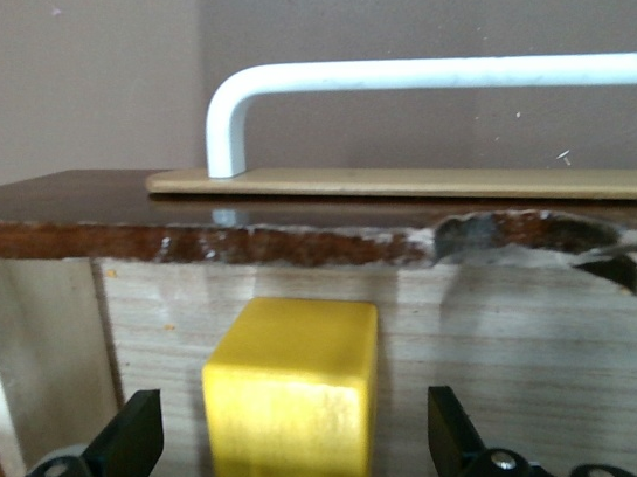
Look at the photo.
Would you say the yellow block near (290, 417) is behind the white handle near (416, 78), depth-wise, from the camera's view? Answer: Yes.
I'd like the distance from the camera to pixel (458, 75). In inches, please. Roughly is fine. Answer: 4 in.
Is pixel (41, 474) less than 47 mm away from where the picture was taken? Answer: No.
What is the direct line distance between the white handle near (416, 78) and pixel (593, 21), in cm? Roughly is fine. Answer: 18 cm.
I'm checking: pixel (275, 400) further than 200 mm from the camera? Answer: No.
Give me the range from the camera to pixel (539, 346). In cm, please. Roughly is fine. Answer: 16 cm.
